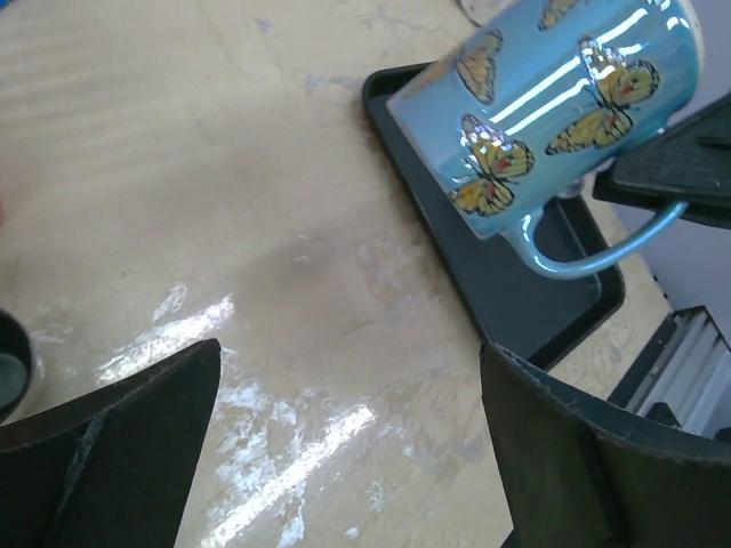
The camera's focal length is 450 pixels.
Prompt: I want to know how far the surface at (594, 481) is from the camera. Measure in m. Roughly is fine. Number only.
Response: 0.07

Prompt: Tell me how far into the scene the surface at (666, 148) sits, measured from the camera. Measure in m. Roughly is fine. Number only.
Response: 0.18

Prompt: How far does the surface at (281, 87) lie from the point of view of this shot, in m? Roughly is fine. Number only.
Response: 0.41

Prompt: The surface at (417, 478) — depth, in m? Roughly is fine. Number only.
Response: 0.37

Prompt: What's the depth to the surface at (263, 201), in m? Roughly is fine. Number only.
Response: 0.37

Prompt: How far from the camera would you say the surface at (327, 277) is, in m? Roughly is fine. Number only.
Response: 0.38

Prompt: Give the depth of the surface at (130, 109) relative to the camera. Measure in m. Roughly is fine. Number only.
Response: 0.34

